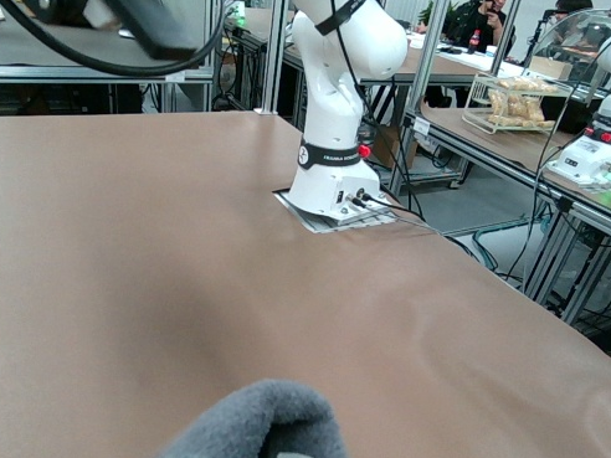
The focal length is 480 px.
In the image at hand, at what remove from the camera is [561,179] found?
4.754ft

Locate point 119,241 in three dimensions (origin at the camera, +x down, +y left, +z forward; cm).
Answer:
(2.2, 32.1, 81.6)

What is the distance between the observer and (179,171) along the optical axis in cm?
110.4

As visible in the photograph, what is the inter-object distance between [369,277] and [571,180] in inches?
37.01

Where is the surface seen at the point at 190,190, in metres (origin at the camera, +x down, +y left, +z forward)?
(-0.082, 0.247, 1.026)

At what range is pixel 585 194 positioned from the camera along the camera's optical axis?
136.4 cm

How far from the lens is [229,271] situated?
788mm

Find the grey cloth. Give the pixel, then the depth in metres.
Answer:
(261, 421), 0.132 metres

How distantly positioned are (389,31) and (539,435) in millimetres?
610

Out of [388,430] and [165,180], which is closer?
[388,430]

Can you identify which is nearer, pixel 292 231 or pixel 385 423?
pixel 385 423

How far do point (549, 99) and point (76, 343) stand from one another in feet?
6.127

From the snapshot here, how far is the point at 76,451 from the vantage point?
467mm

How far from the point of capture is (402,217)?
1.047 metres

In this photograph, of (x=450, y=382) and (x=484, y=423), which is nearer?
(x=484, y=423)

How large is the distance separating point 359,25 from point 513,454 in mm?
632

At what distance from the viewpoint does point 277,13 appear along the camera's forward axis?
145.1cm

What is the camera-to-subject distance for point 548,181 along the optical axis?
4.660 feet
